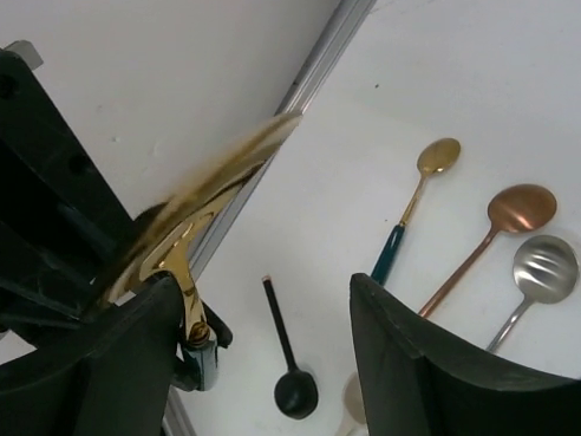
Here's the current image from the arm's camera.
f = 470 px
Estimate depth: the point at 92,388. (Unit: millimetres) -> About 77 millimetres from the camera.
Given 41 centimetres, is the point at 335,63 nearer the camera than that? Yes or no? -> No.
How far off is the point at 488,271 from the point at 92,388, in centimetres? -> Roughly 37.4 centimetres.
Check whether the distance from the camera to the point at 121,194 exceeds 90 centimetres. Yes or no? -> No.
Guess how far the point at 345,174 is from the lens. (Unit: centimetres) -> It's 55.2 centimetres away.
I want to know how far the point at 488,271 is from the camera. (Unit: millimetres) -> Roughly 393 millimetres.
